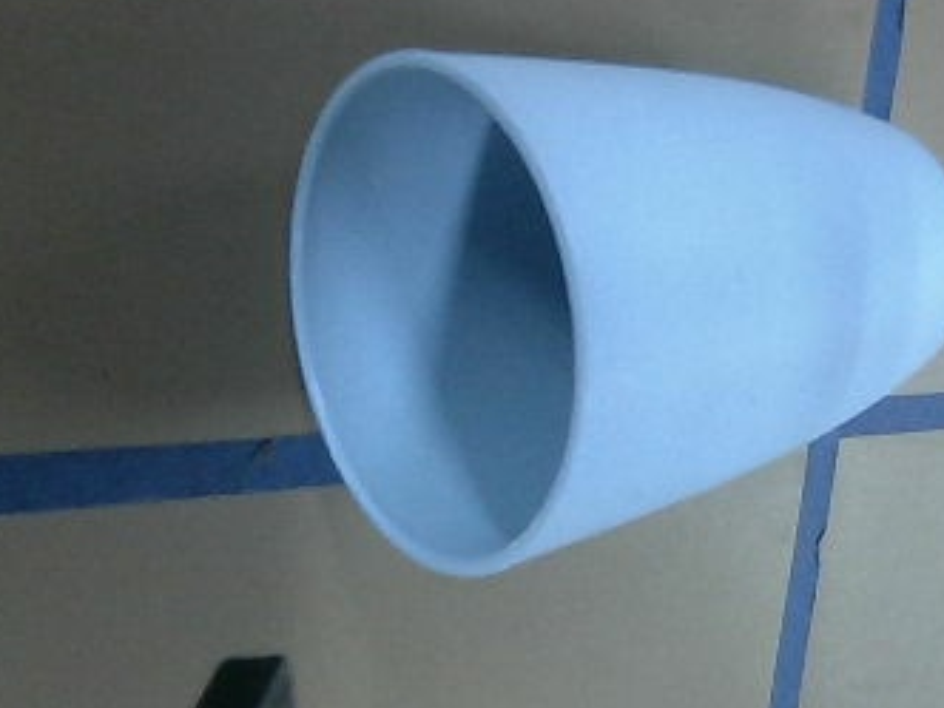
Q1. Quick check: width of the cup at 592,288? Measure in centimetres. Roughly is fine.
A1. 7 centimetres

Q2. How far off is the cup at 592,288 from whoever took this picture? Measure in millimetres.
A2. 173 millimetres

